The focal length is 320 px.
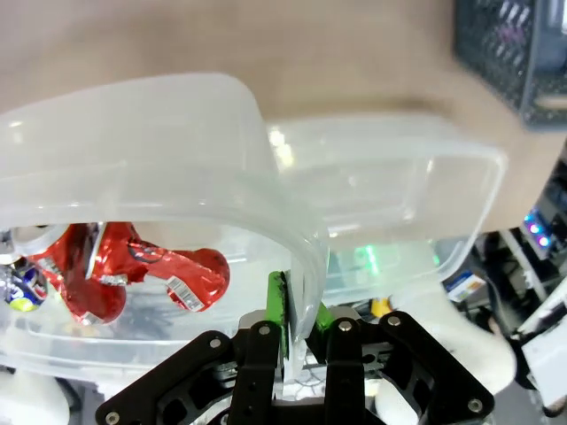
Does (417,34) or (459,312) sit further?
(459,312)

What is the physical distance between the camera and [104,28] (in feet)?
0.716

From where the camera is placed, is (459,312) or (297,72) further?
(459,312)

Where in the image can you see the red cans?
(116,275)

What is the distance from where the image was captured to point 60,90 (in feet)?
0.811

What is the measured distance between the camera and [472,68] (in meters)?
0.248

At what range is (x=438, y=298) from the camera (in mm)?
525

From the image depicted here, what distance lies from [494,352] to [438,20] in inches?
19.60

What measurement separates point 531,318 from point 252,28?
5.746ft

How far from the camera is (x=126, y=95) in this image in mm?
260

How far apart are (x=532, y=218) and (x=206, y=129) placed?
6.830 ft

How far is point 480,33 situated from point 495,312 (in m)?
1.980

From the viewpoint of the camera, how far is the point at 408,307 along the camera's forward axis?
539 millimetres

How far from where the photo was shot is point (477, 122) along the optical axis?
33.6 centimetres

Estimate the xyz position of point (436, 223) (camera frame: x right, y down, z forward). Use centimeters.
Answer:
(23.2, 0.7, 45.3)

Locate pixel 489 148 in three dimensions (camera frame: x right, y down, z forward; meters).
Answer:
(0.189, -0.065, 0.249)

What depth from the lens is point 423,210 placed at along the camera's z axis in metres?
0.430

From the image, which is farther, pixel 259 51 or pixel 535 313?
pixel 535 313
